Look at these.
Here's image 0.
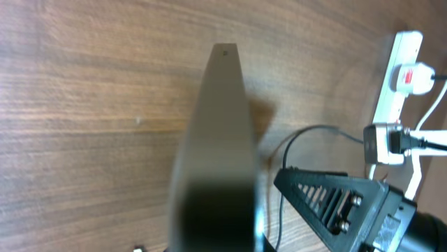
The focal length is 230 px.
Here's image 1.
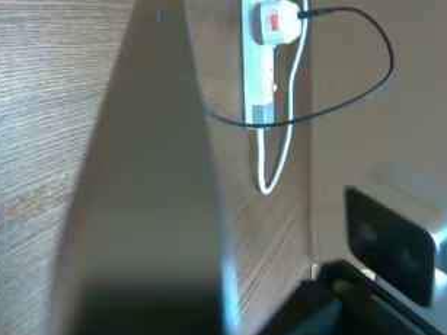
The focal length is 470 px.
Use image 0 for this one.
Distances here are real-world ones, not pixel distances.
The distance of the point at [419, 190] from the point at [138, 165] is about 0.794 m.
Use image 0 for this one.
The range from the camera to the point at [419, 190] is 0.648 m.
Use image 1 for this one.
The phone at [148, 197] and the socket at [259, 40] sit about 0.515 m from each other.
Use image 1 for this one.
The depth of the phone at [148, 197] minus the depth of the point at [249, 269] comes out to -0.571 m.
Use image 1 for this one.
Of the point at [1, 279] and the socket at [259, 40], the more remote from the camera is the socket at [259, 40].
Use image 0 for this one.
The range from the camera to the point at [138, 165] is 0.208 m.
